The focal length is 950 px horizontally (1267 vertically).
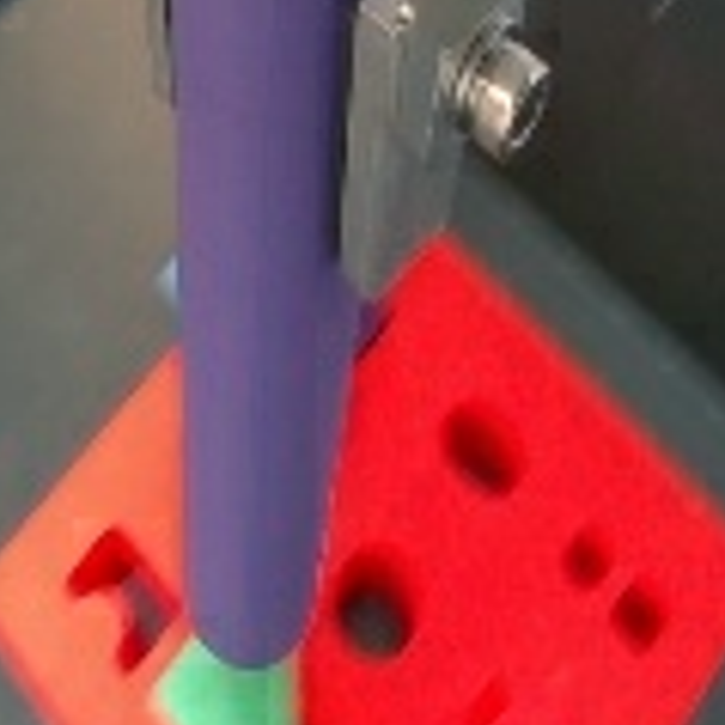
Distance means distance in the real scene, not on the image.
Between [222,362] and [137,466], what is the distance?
0.255 metres

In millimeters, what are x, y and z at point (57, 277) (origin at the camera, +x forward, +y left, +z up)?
(482, 159, 33)

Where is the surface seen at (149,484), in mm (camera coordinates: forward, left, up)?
(397, 90, -39)

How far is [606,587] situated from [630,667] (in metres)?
0.024

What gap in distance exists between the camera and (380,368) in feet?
1.377

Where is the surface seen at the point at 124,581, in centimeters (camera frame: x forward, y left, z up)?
(42.4, 10.8, -7.5)

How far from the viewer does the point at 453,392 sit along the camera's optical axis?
1.372 ft

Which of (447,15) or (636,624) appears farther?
(636,624)

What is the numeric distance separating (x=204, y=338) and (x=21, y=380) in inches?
13.32

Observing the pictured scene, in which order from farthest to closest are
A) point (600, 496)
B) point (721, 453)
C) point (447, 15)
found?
point (721, 453)
point (600, 496)
point (447, 15)

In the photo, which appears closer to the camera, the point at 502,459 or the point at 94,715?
the point at 94,715

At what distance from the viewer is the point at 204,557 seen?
19.8cm

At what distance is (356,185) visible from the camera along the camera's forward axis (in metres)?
0.124

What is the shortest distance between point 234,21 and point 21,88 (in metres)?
0.449

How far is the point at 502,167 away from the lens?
0.515m

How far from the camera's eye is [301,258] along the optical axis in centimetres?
14.1

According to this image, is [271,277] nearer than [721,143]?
Yes

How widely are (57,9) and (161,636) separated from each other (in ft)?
0.955

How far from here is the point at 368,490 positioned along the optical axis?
40.2 cm

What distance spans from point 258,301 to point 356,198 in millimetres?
27

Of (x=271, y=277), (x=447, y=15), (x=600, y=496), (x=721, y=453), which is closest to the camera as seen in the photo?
(x=447, y=15)

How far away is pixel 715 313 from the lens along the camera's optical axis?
46.2 cm

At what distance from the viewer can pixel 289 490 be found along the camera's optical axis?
179mm
